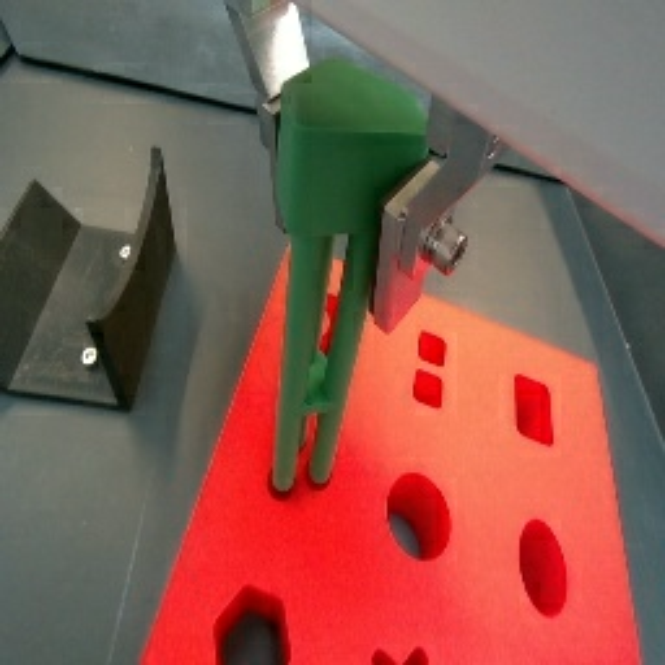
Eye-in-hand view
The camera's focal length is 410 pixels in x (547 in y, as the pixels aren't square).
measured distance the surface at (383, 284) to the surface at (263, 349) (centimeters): 13.8
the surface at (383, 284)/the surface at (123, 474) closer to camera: surface at (383, 284)
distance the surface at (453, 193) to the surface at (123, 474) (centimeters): 23.9
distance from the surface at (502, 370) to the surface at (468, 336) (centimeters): 2.7
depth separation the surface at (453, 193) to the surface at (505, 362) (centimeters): 17.2
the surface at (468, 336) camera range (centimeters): 28.0
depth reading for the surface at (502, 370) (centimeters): 27.0
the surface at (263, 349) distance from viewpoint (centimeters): 25.1
